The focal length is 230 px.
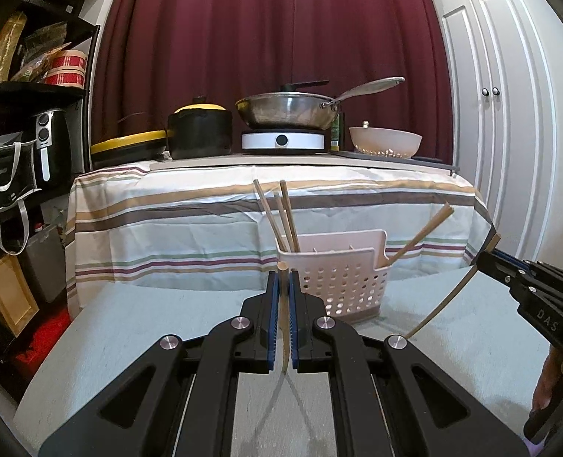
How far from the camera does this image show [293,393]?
23.9cm

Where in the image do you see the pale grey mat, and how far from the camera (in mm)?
(135,338), 300 mm

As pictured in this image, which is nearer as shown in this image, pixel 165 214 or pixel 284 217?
pixel 284 217

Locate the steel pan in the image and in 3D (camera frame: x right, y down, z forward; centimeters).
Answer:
(287, 112), at (1.6, -30.2, 54.5)

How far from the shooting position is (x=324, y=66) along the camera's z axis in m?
0.84

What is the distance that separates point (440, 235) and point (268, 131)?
21.98 inches

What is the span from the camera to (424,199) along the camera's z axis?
0.51m

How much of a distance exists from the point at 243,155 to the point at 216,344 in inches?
25.36

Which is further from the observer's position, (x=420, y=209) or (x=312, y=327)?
(x=420, y=209)

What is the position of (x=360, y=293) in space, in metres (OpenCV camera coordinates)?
(0.127, 0.107, 0.346)

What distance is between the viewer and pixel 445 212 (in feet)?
0.86

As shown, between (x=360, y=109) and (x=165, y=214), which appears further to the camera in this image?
(x=360, y=109)

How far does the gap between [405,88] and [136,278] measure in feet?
4.43

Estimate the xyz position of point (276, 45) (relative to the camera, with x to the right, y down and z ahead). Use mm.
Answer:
(-27, -849, 809)

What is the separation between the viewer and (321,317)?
82 millimetres

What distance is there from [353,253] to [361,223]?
0.23 metres

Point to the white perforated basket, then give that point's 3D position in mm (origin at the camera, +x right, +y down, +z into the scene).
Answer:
(343,283), at (93, 83, 331)

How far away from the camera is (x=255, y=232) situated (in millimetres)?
518

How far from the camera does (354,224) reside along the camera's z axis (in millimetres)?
520

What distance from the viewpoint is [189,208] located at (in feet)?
1.63

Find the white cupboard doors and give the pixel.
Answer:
(506, 131)
